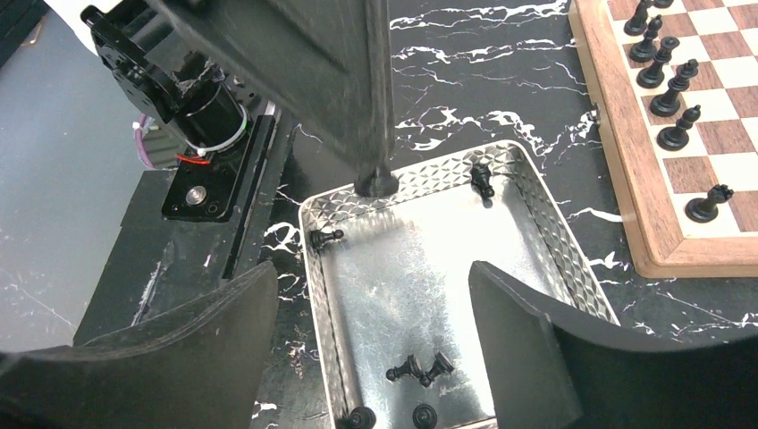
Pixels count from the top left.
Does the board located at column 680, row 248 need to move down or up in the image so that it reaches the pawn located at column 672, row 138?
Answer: Up
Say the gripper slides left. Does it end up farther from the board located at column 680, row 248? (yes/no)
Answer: Yes
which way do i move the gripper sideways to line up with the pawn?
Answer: Right
